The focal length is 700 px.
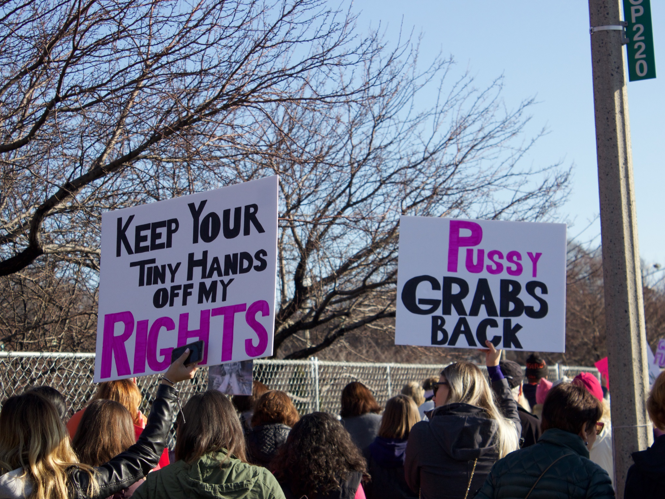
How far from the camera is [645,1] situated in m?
3.77

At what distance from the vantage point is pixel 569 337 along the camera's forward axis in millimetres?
28422

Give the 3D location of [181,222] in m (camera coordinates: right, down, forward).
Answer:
(-0.87, -0.16, 4.06)

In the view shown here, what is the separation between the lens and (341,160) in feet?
28.3

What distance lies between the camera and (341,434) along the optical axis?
3.42m

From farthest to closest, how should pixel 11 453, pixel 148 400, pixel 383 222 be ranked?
pixel 383 222 → pixel 148 400 → pixel 11 453

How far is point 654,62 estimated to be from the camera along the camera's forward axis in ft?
12.1

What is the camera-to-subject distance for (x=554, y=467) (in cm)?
273

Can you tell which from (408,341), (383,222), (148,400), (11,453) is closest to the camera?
(11,453)

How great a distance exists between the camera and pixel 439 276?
5005mm

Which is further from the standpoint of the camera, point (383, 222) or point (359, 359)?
point (359, 359)

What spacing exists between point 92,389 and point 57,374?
1.88ft

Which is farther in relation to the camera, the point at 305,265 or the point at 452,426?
the point at 305,265

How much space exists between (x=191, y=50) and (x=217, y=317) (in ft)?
8.82

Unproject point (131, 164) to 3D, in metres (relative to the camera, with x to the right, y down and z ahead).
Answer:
(-1.72, -0.73, 6.02)

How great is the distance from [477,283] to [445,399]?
4.67ft

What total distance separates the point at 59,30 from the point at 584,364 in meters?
26.8

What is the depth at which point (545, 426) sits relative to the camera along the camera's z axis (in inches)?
118

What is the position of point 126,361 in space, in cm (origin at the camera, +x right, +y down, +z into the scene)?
(-117, 63, 398)

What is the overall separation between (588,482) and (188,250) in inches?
94.7

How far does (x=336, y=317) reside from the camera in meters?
9.52

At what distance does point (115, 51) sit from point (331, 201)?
3.87 m
